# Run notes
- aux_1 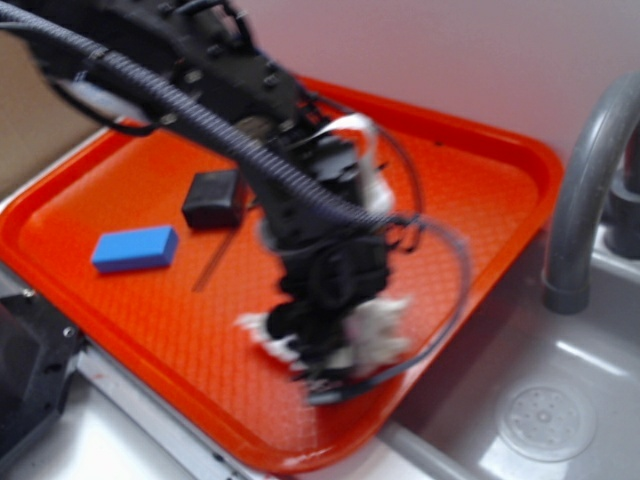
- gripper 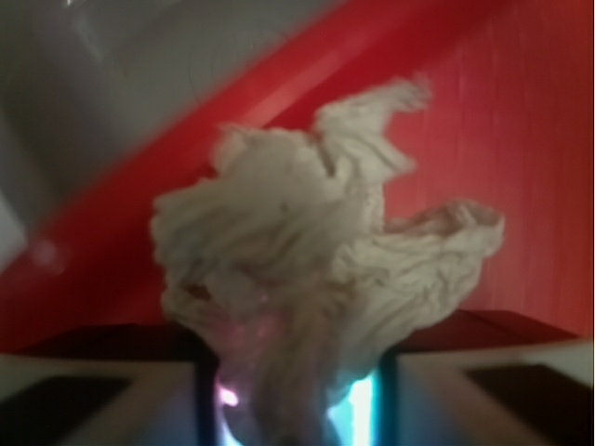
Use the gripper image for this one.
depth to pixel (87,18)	70 mm
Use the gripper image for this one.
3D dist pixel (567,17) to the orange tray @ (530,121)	33 mm
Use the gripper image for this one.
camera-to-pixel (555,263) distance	67 mm
